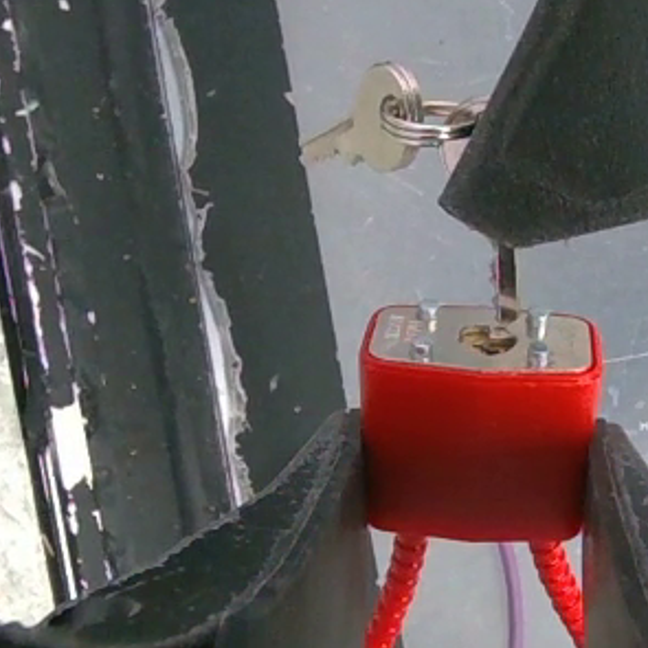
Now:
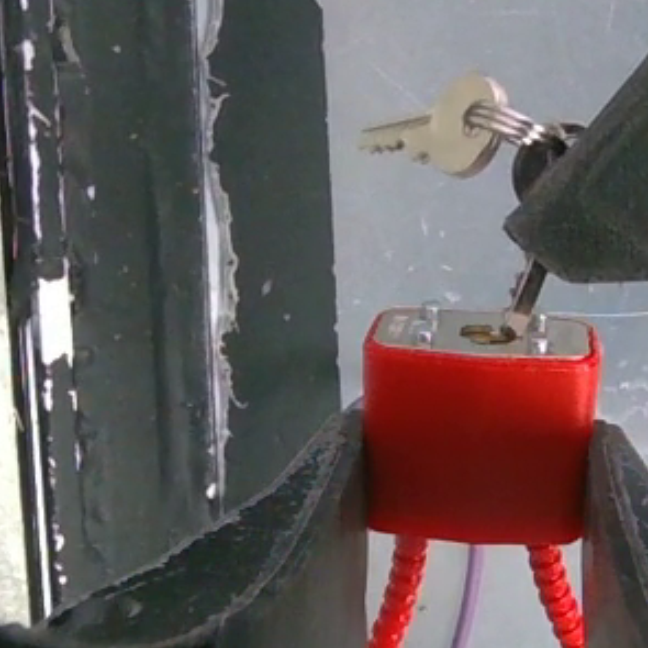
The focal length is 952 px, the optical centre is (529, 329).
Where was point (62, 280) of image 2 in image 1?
[73, 405]
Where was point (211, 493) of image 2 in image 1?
hidden
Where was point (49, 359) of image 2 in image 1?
[70, 483]
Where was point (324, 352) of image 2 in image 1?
hidden
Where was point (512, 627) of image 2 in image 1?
out of view
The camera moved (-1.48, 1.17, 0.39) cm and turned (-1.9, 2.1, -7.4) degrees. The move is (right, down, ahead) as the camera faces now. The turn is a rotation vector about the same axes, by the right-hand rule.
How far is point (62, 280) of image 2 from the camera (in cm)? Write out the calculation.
Same point in image 1: (73, 405)
Lens distortion: small
With the camera's turn undone = (73, 405) rotated by (1.9, -2.1, 7.4) degrees = (26, 312)
Disparity in x = 26 - 62 = -36 px
Pixels from centre = 26 - 529 = -503 px
Depth = (focal length * move right - pixels from centre * move ahead) / disparity = (952 * (-1.48) - (-503) * 0.39) / (-36) = (-1408.96 - (-196.17)) / (-36) = -1212.79 / (-36) = 33.7 cm
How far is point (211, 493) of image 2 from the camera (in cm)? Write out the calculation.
Same point in image 1: hidden, so can't triangulate
Depth by eye ≈ 37.8 cm
